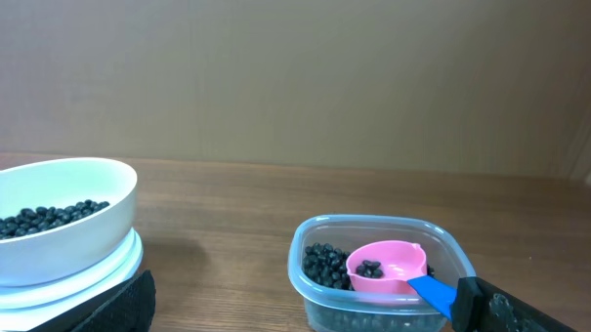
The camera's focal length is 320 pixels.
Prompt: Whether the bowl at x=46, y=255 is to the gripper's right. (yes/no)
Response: no

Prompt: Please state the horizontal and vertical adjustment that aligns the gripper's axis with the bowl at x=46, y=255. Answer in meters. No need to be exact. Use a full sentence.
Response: The alignment correction needed for the bowl at x=46, y=255 in the end effector's frame is 0.22 meters left and 0.09 meters down.

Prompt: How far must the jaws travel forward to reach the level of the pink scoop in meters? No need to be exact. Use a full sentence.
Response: The remaining forward travel before the fingers are even with the pink scoop is 0.19 meters.

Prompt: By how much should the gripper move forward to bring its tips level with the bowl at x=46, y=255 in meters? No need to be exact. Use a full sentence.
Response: The remaining forward travel before the fingers are even with the bowl at x=46, y=255 is 0.13 meters.

